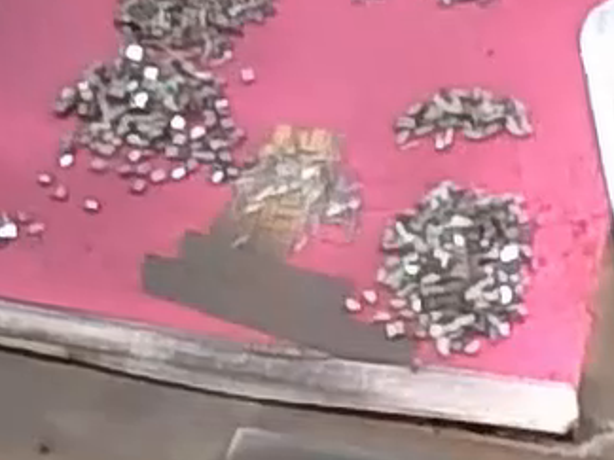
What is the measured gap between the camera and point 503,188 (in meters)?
0.571

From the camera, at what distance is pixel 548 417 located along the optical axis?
497 mm

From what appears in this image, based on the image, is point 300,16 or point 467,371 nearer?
point 467,371

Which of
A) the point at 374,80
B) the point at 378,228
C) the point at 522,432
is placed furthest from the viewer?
the point at 374,80

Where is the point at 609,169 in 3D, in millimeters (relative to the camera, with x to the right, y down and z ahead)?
(132, -26, 576)

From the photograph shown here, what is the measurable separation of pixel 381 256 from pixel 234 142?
0.094m

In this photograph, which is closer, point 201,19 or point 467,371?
point 467,371

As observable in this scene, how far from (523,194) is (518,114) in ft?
0.152

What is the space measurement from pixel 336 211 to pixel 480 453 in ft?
0.421

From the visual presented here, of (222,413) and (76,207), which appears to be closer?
(222,413)

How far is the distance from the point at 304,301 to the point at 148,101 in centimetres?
13.5

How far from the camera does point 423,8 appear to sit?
0.653 meters

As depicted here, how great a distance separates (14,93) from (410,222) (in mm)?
208

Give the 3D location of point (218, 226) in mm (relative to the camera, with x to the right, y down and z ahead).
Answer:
(-37, -2, 580)

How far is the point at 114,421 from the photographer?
1.759 ft

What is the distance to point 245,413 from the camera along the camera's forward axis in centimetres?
52.8

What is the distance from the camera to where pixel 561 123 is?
0.593 meters

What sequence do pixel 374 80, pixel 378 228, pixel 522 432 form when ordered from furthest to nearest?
pixel 374 80
pixel 378 228
pixel 522 432

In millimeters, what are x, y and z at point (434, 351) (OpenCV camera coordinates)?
(50, 48, 525)

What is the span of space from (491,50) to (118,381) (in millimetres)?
235

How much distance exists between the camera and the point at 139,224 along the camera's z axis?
0.585 m

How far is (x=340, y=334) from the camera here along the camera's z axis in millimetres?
535

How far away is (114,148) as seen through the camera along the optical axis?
2.010 feet
